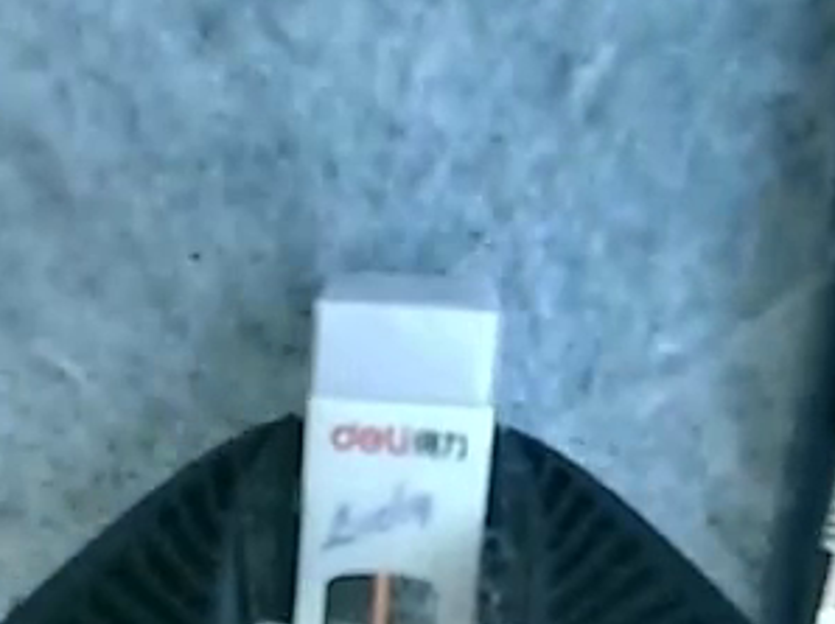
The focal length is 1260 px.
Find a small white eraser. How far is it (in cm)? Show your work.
Location: (399, 516)
Endpoints: (295, 582), (476, 595)
Size in pixels = sqrt((476 - 295)^2 + (595 - 582)^2) = 181 px
True size: about 1.6 cm
Distance = focal length * true size / size in pixels = 1260 * 1.6 / 181 = 11.1 cm
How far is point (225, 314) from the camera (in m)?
0.123
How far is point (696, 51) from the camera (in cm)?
11.2
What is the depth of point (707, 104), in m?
0.114
